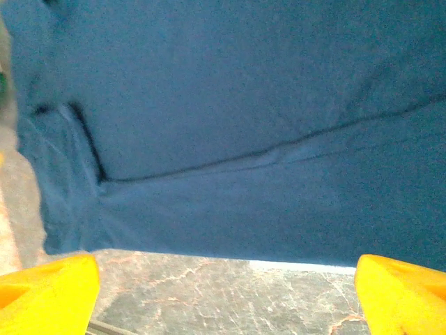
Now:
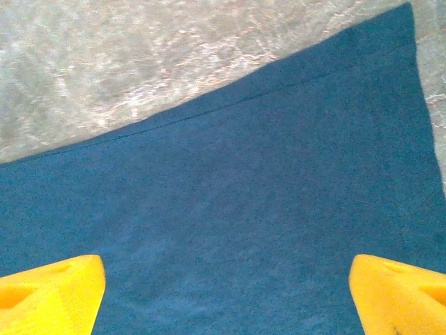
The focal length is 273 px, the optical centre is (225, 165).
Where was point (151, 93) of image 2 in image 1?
out of view
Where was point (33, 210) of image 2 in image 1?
[107, 82]
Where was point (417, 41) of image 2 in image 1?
out of view
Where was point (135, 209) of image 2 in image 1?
[161, 57]
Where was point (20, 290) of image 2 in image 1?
on the gripper
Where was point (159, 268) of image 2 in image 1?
[178, 102]
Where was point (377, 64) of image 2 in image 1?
out of view
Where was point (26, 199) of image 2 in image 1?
[104, 75]
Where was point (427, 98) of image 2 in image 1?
out of view
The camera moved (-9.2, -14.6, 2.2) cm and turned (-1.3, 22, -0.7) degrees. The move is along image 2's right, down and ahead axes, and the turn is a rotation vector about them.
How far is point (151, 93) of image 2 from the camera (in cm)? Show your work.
Same point in image 1: out of view, so can't triangulate
Depth ≈ 18.3 cm
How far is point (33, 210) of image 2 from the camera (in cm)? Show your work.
Same point in image 1: (107, 82)
Lens distortion: small
Corrected for the turn = (107, 82) rotated by (1.3, -22, 0.7) degrees = (-52, 46)
Parallax in y = 46 − 210 = -164 px
Pixels from centre = 46 − 165 = -119 px
Depth = (focal length × move down − pixels from centre × move ahead) / parallax = (273 × (-14.6) − (-119) × 2.2) / (-164) = (-3985.8 − (-261.8)) / (-164) = -3724 / (-164) = 22.7 cm
